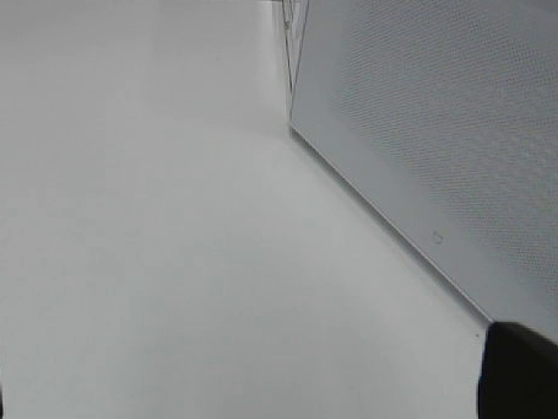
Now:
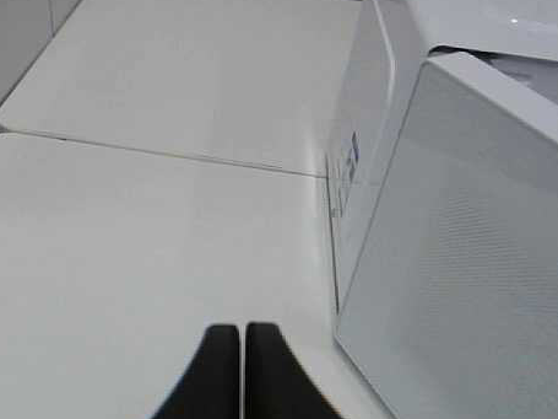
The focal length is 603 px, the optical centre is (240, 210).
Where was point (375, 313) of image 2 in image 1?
[320, 89]
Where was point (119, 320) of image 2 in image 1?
[97, 129]
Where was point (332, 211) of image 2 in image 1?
[287, 26]
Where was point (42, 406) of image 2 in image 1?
[39, 195]
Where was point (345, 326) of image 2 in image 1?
[297, 111]
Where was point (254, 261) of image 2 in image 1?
[216, 74]
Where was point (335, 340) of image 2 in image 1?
[291, 129]
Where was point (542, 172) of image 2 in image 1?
out of view
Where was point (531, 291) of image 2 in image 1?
[434, 18]
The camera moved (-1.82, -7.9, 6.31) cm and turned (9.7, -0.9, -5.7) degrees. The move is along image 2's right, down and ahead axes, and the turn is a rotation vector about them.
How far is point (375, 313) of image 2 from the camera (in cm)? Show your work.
Match in image 1: (320, 89)
Lens distortion: small
Without the rotation = (320, 89) rotated by (-9.7, 0.9, 5.7) degrees = (335, 201)
Parallax in y = 201 - 313 = -112 px
Pixels from centre = 201 - 210 = -9 px
Depth = (focal length * move down - pixels from centre * move ahead) / parallax = (603 * (-7.9) - (-9) * 6.31) / (-112) = (-4763.7 - (-56.79)) / (-112) = -4706.91 / (-112) = 42.0 cm
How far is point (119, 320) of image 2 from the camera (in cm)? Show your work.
Match in image 1: (97, 129)
Lens distortion: small
Without the rotation = (97, 129) rotated by (-9.7, 0.9, 5.7) degrees = (112, 218)
Parallax in y = 218 - 320 = -102 px
Pixels from centre = 218 - 210 = 8 px
Depth = (focal length * move down - pixels from centre * move ahead) / parallax = (603 * (-7.9) - 8 * 6.31) / (-102) = (-4763.7 - 50.48) / (-102) = -4814.18 / (-102) = 47.2 cm
